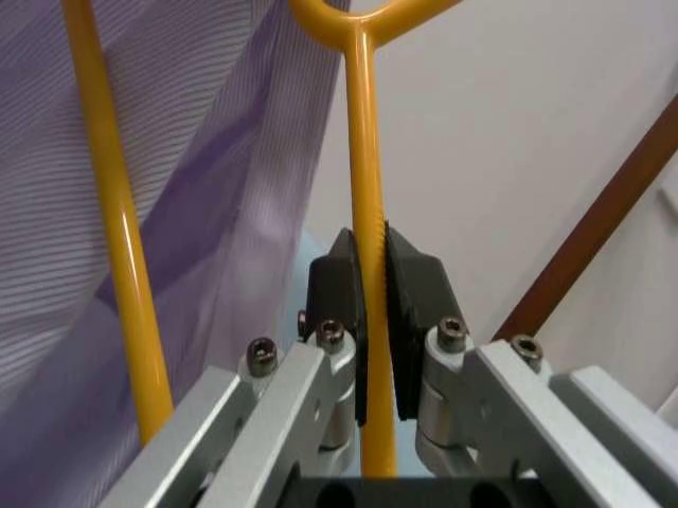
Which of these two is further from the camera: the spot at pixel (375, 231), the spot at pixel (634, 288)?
The spot at pixel (634, 288).
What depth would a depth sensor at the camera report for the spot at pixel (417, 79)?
23.6 inches.
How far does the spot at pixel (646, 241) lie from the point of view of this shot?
27.7 inches.
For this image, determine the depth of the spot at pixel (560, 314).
27.6 inches.
